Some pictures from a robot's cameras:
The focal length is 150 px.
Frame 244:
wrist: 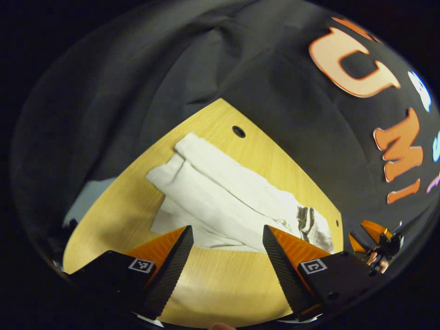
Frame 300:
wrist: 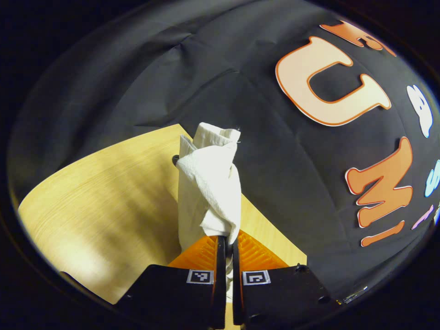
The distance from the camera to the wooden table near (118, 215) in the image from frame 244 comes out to 0.169 m.
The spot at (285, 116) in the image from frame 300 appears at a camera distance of 0.353 m.
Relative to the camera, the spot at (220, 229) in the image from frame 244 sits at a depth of 0.233 m.
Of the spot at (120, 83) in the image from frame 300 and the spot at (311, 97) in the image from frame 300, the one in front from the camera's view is the spot at (311, 97) in the image from frame 300.
